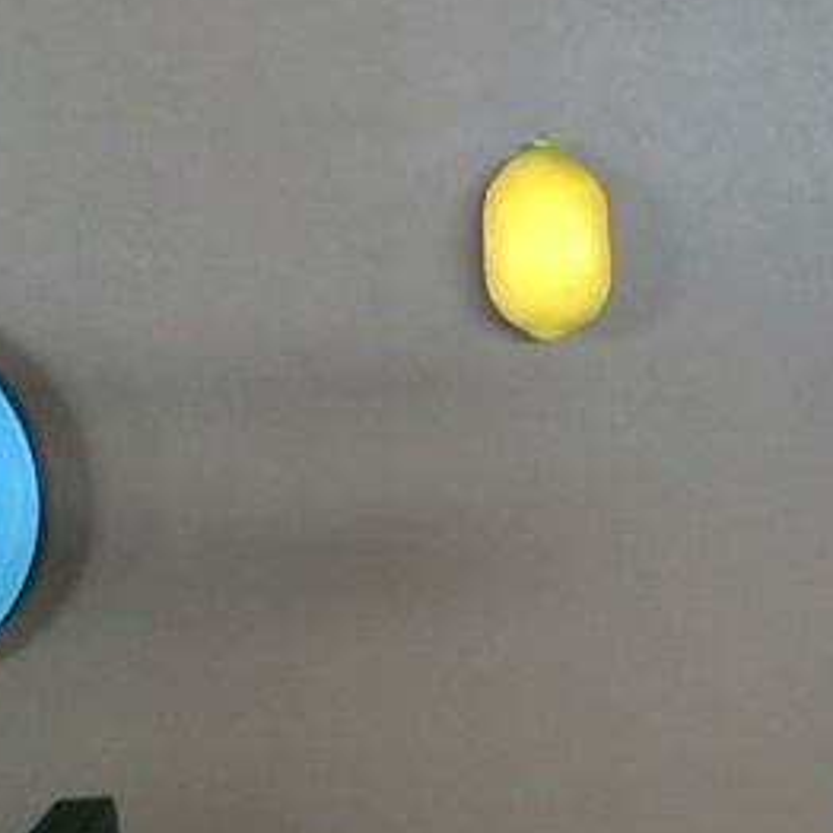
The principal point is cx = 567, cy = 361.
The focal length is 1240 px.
Identify the lemon and give its position relative to the camera as x, y, z in centimeters, using the axes x right, y down, z forward. (-1.1, -6.9, 54.5)
